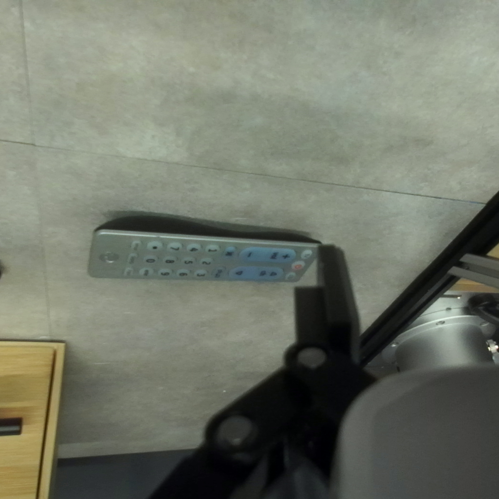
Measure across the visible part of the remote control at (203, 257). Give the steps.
Actual size: about 3.9 cm
Edge pixels: (203, 280), (205, 223)
Apparent size = sqrt((205 - 203)^2 + (280 - 223)^2) = 57 px
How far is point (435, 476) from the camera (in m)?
0.070
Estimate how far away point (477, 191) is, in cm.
35.6
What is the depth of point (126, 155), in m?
0.277
